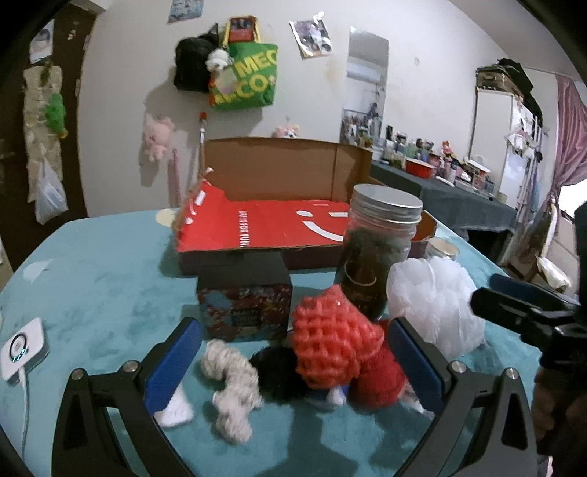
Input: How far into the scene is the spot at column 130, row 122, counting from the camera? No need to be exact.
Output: ~890 millimeters
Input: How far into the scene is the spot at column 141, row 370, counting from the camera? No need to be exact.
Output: ~61 millimeters
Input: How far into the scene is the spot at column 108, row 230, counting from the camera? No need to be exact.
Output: ~326 millimeters
